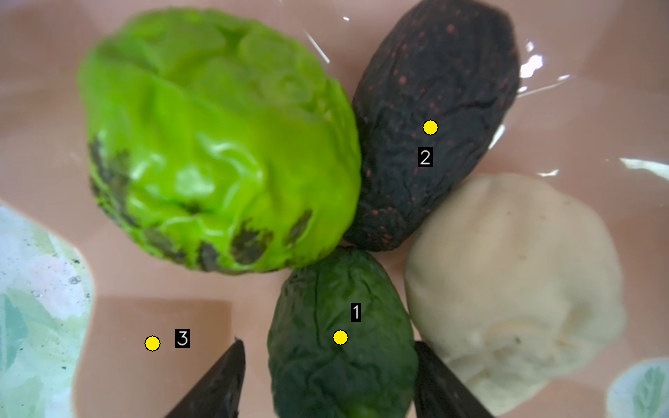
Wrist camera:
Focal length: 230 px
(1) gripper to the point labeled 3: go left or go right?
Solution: Left.
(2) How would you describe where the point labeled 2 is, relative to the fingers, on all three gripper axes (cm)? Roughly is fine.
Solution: Right by 3 cm, up by 8 cm and forward by 1 cm.
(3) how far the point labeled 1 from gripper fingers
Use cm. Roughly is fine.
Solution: Roughly 3 cm.
